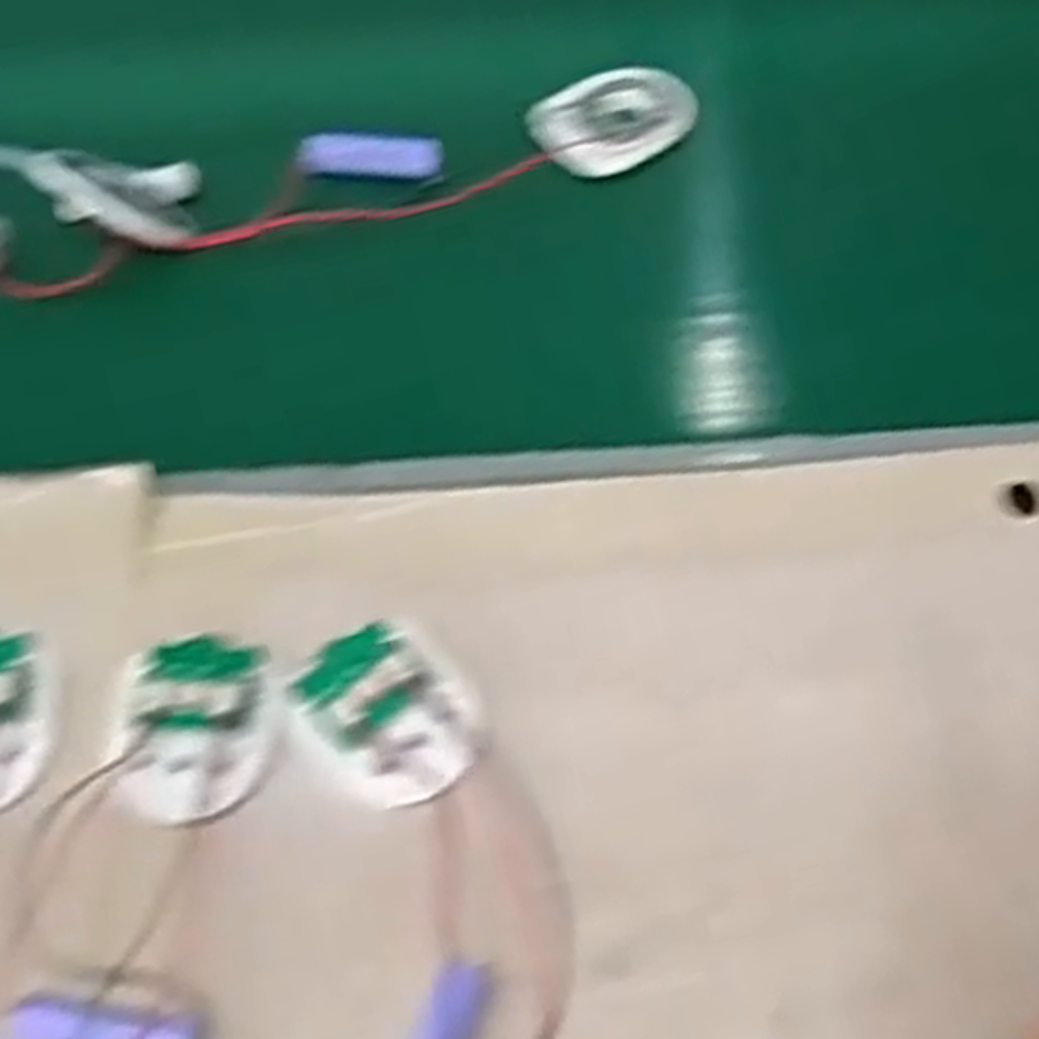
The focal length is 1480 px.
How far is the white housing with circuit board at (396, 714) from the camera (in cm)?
43.8
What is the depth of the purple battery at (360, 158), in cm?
57.7
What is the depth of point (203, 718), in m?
0.439
